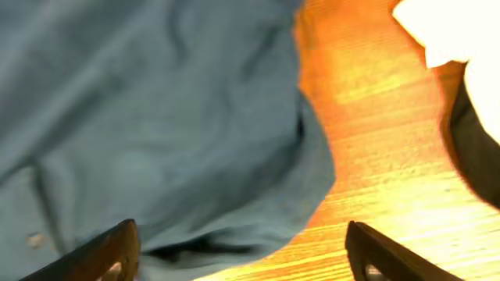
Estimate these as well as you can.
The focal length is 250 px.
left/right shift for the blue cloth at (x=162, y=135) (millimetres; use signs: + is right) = -71
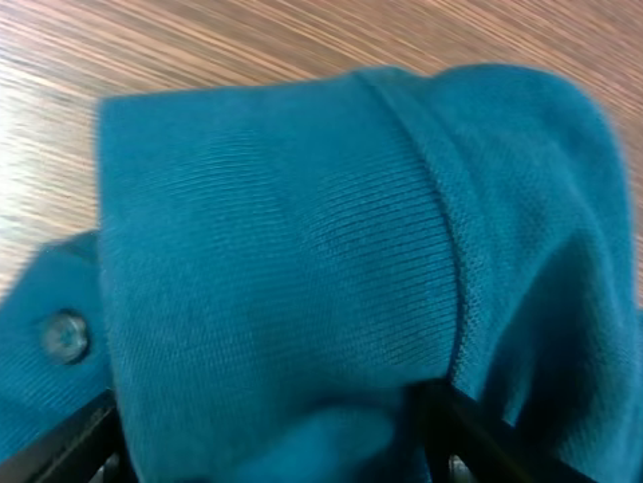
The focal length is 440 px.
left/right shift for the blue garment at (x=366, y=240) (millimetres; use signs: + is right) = 15
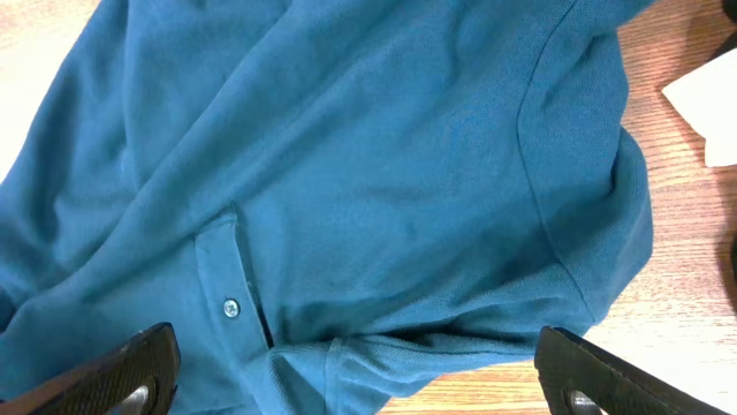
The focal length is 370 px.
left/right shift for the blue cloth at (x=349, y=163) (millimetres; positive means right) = -10
